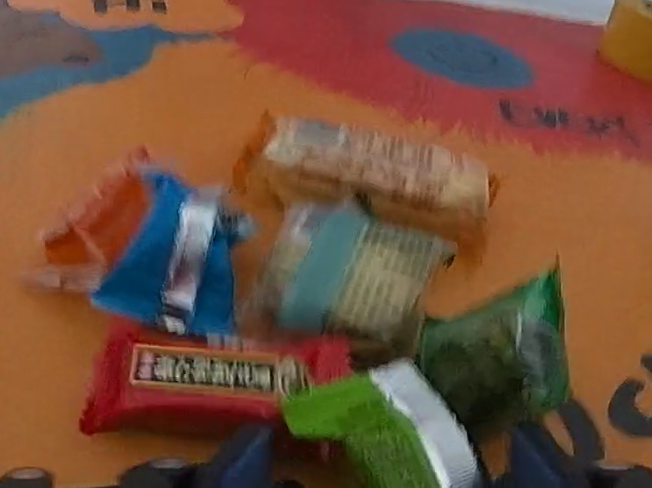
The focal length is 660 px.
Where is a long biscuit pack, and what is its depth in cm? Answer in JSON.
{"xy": [370, 173], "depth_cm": 23.3}
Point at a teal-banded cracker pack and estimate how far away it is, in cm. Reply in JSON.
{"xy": [353, 278], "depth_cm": 19.3}
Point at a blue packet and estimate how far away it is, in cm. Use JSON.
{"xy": [177, 265], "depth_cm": 17.9}
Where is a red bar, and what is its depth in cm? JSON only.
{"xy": [217, 383], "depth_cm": 15.9}
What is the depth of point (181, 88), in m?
0.297
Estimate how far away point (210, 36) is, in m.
0.346
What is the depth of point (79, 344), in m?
0.178
